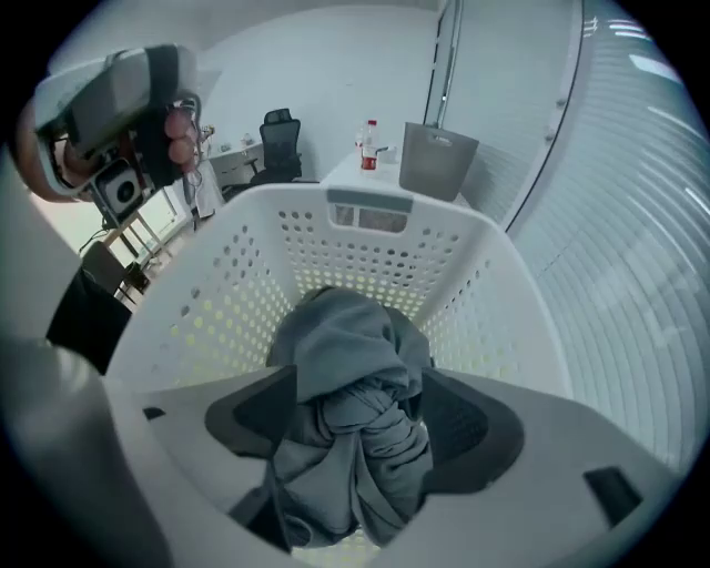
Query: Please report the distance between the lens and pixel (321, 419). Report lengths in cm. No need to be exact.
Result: 13 centimeters
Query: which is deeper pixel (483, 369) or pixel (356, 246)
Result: Pixel (356, 246)
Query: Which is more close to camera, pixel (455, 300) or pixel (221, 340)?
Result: Pixel (221, 340)
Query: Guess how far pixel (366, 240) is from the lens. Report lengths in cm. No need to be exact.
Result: 17 centimeters
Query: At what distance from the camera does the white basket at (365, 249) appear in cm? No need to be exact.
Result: 18 centimeters
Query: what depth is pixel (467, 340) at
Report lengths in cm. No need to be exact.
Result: 15 centimeters
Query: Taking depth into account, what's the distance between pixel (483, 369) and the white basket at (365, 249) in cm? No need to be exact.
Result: 16 centimeters
